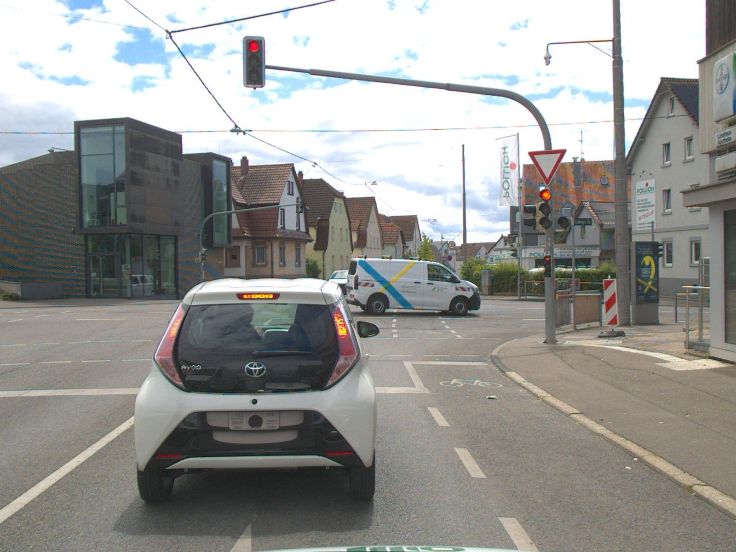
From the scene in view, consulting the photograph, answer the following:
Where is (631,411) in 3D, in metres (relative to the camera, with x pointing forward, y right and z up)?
(8.18, 2.90, -1.42)

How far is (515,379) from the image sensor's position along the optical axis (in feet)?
36.5

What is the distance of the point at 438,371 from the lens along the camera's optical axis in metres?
11.8

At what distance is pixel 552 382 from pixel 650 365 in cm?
203

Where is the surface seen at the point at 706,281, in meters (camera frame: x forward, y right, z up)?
(12.60, 5.74, -0.09)

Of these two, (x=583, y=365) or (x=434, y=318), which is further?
(x=434, y=318)

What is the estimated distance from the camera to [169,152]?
4572 cm

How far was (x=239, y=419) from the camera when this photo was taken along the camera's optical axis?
15.8 feet

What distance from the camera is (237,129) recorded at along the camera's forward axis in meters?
29.9

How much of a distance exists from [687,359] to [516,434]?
5.72 m

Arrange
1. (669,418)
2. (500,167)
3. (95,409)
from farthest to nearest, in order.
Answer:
(500,167) → (95,409) → (669,418)

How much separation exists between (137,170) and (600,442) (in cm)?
3884

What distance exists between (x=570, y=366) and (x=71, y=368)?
8.23 m

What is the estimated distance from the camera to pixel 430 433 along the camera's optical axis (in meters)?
7.22

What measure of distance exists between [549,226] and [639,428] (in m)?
73.7

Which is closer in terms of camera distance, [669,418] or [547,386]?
[669,418]

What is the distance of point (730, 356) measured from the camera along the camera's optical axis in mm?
11276

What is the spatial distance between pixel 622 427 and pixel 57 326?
18.7m

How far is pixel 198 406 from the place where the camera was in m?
4.76

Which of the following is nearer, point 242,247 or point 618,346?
point 618,346

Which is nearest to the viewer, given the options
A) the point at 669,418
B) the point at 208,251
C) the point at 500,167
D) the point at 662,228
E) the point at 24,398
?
the point at 669,418

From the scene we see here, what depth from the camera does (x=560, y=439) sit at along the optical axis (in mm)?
7165

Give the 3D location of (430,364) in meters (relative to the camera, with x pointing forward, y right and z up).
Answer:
(12.85, 1.08, -1.46)
